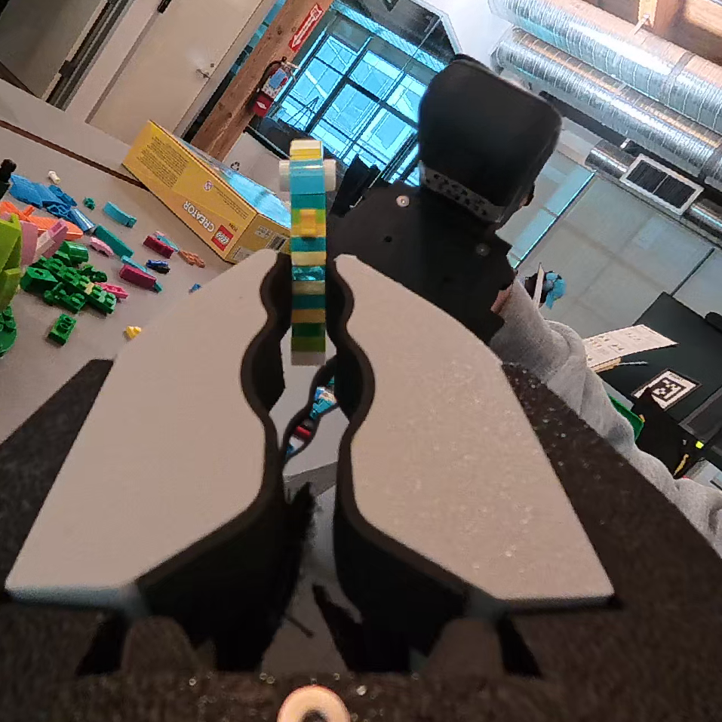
<question>Looking at this photo, what's the depth of the spot at [607, 468] in inches?</question>
<answer>3.2 inches</answer>
<question>Guess how far the yellow box seen at [210, 201] is from the lens. (Unit: inches)</question>
<answer>23.8 inches</answer>
<question>Is the spot at [575, 40] further back in the scene than the spot at [222, 586]? (Y/N)</question>
<answer>Y</answer>
<question>What's the depth to the spot at [79, 520] in inches?</question>
<answer>2.7 inches</answer>
<question>Is the spot at [4, 398] nearer to the camera than the spot at [241, 354], or the other way round?</question>
<answer>The spot at [241, 354]</answer>
<question>Give the depth of the spot at [523, 92] relative to the camera. (Unit: inches)</question>
<answer>7.3 inches</answer>
<question>What's the straight distance from the spot at [575, 40] over to the yellow box seen at [210, 201] in inches?</question>
<answer>198.9 inches</answer>
